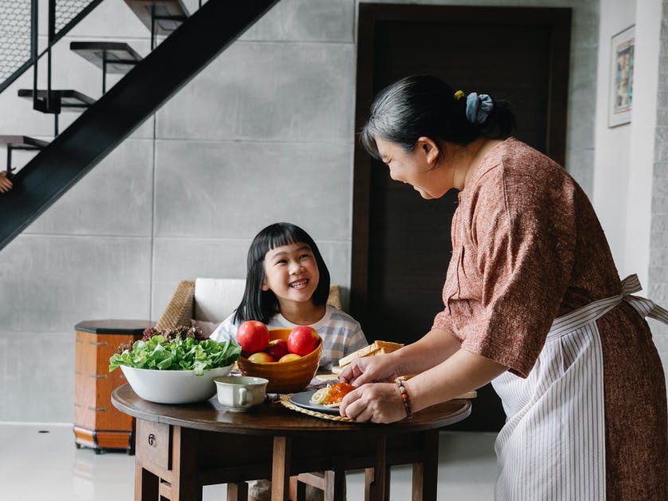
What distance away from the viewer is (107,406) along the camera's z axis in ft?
14.3

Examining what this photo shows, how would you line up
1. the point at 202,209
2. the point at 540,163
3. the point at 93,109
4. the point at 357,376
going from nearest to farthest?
1. the point at 540,163
2. the point at 357,376
3. the point at 93,109
4. the point at 202,209

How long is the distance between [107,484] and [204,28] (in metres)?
2.10

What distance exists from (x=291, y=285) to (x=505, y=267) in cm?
148

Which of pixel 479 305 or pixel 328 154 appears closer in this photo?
pixel 479 305

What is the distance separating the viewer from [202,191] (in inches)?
192

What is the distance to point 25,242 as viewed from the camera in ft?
15.9

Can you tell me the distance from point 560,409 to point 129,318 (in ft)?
11.5

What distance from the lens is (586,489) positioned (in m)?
1.75

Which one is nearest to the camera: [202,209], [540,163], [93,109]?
[540,163]

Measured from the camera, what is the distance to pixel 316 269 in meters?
3.03

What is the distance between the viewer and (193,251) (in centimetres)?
489

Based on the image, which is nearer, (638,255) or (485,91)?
(638,255)

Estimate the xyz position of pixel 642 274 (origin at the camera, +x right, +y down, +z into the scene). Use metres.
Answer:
(1.37, 0.11, 3.98)

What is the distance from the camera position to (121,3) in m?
4.83

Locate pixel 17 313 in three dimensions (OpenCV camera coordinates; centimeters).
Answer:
(-176, 35, 489)

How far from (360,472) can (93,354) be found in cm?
144

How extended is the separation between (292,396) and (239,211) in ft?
9.63

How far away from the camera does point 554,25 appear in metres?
4.86

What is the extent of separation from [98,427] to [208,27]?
2017 mm

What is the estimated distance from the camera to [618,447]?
1.75 metres

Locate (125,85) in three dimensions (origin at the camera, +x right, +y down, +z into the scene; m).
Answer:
(-0.94, -0.74, 3.97)
